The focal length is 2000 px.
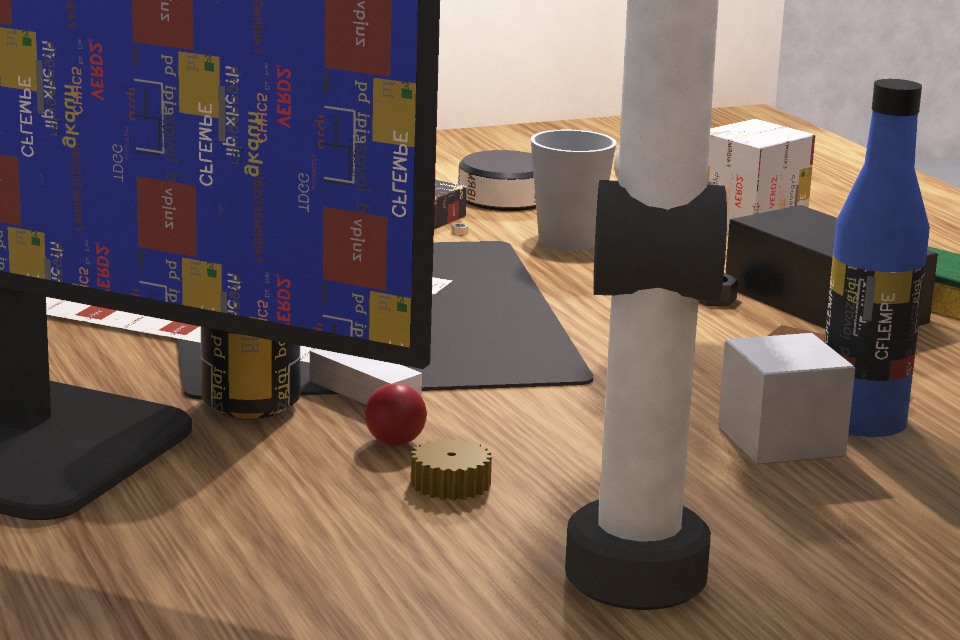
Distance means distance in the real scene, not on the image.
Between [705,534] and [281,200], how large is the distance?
11.80 inches

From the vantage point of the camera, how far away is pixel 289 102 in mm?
1100

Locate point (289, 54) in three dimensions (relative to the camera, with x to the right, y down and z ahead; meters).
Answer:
(-0.104, -0.145, 1.091)

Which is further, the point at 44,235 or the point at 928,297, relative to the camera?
the point at 928,297

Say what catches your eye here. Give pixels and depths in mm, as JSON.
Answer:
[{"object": "box", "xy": [760, 166], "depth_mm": 1692}, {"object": "bottle", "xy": [881, 266], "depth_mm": 1282}]

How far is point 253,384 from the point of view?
1.29 m

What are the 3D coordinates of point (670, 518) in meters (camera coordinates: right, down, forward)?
(0.104, 0.108, 1.088)

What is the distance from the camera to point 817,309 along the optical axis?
59.82 inches

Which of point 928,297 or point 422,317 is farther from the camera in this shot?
point 928,297

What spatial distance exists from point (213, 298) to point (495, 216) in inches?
24.73

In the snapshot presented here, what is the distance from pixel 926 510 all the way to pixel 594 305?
1.308 feet

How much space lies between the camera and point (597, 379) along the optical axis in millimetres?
1403

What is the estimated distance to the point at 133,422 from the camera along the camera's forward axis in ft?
4.19

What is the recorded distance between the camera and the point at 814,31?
521.9cm

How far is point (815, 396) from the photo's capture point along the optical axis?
1.27 m

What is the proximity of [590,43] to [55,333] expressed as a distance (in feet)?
2.65

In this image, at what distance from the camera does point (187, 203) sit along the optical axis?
114.7 cm

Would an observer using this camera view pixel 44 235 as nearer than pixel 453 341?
Yes
